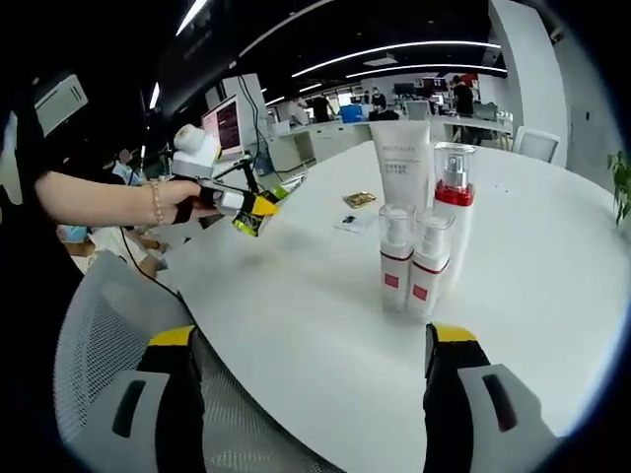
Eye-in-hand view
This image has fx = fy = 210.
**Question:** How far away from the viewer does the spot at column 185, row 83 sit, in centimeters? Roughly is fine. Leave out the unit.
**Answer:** 52

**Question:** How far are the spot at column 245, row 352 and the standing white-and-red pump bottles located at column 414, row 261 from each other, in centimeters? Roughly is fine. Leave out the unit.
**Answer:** 21

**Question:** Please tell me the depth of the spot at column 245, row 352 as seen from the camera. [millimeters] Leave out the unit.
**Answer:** 213

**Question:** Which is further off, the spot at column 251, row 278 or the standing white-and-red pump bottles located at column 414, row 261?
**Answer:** spot at column 251, row 278

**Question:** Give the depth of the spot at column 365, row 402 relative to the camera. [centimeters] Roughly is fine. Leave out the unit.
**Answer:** 14

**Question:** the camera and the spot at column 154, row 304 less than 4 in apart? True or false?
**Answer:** False.

